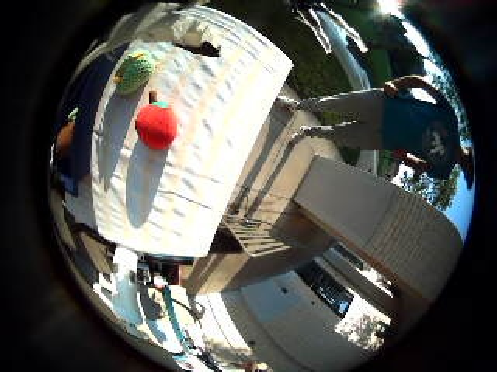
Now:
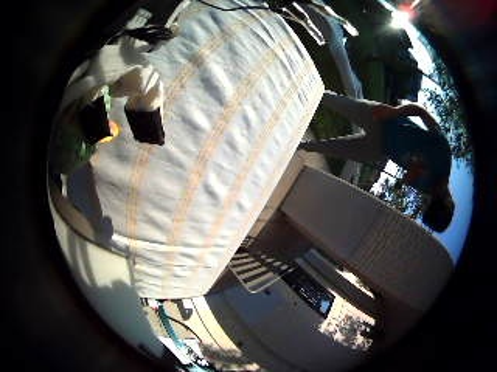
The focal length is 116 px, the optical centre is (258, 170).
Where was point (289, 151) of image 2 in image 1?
[266, 105]
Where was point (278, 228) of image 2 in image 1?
[294, 220]
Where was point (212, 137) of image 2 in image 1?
[208, 92]
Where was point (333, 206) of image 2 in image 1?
[346, 193]
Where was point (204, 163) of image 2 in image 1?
[204, 106]
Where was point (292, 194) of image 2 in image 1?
[305, 184]
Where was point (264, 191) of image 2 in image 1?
[249, 134]
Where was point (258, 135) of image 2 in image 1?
[237, 92]
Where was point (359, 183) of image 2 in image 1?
[377, 175]
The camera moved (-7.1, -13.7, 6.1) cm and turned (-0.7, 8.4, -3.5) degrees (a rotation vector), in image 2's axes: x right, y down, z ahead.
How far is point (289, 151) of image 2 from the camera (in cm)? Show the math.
Same point in image 1: (266, 105)
Lens distortion: too large to triangulate
Depth ≈ 21.8 cm
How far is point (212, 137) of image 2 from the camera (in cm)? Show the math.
Same point in image 1: (208, 92)
Lens distortion: too large to triangulate
Depth ≈ 12.5 cm
